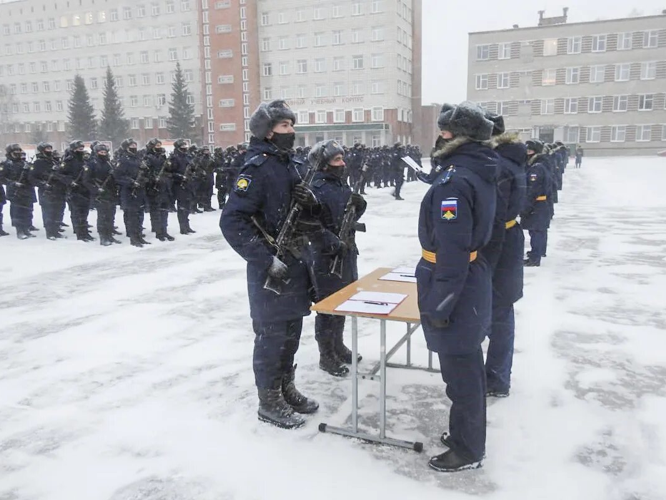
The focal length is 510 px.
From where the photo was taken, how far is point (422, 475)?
9.75 feet

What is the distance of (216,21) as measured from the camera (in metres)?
53.0

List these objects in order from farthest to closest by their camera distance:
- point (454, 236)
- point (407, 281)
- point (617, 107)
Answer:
point (617, 107) > point (407, 281) > point (454, 236)

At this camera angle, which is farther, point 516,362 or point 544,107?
point 544,107

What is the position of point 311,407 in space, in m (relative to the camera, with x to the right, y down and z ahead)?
(-0.16, 1.15, 3.76)

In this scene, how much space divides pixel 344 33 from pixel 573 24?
852 inches

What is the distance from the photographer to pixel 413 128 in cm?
5726

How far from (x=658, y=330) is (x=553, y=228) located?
6.52 m

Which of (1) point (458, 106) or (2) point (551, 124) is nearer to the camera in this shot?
(1) point (458, 106)

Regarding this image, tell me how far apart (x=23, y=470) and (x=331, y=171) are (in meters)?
2.92

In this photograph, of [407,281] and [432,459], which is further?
[407,281]

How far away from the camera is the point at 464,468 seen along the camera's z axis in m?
2.99

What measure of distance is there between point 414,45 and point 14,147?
170 ft

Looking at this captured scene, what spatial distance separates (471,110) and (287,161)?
1222mm

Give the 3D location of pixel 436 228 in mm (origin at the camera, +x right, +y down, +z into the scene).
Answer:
(527, -108, 2608)

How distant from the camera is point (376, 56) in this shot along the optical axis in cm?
4879

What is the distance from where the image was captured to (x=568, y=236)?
10.5 meters

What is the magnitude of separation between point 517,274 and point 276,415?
2022 millimetres

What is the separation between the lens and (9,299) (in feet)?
22.6

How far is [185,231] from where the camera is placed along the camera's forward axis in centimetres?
1173

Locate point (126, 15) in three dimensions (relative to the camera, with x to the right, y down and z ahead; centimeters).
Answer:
(-2413, -2736, 6040)

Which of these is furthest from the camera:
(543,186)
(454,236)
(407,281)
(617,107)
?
(617,107)

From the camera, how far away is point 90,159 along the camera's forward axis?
405 inches
